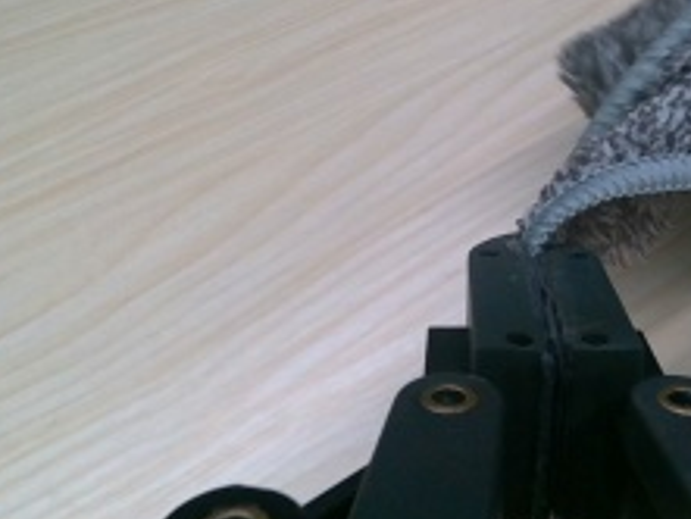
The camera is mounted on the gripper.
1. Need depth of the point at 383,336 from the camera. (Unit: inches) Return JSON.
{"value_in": 7.4}
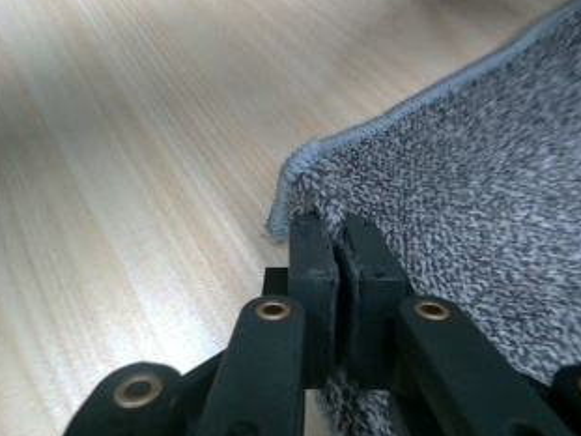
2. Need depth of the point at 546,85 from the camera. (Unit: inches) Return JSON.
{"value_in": 5.3}
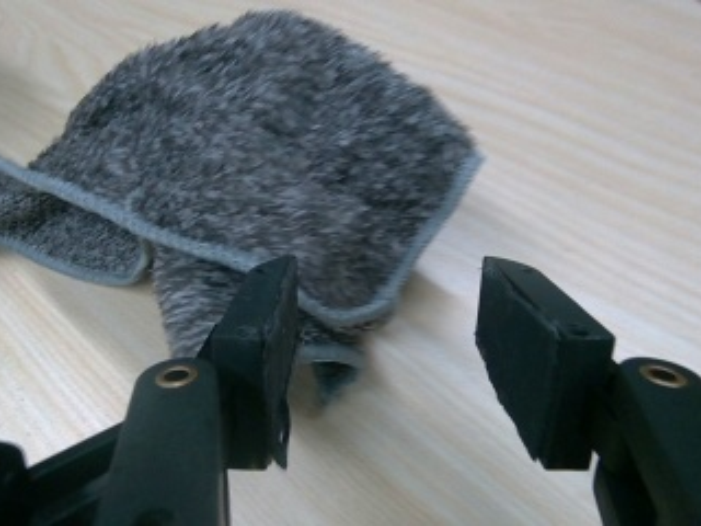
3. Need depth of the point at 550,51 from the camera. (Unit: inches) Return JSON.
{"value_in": 9.8}
